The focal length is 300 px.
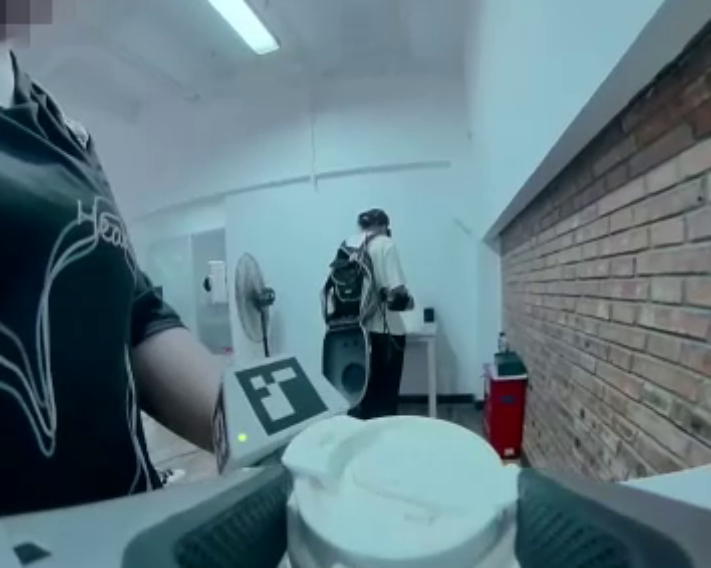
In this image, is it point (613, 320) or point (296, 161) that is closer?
point (613, 320)

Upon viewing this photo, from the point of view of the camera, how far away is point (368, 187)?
254.9 cm

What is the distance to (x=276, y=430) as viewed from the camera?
0.178 meters

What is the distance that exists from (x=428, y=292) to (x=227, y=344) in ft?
6.487

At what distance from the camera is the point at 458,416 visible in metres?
2.071

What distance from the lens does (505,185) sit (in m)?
1.304

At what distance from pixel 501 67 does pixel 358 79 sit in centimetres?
184.9

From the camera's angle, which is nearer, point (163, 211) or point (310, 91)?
point (310, 91)

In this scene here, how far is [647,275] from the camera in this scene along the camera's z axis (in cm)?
47.9

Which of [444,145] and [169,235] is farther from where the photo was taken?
[169,235]

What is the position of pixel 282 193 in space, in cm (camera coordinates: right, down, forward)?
(-68.0, -83.0, 277.3)

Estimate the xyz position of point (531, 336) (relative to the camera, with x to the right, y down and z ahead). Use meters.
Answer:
(0.903, 0.261, 1.381)

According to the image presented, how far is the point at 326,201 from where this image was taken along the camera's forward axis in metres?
2.651

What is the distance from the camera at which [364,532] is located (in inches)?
2.68

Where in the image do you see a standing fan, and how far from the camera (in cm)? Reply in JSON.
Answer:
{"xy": [252, 296], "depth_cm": 235.0}

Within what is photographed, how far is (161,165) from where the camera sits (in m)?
3.192

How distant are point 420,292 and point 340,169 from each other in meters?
1.277

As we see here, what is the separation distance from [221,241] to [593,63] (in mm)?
3074

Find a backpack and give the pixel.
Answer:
(362, 304)
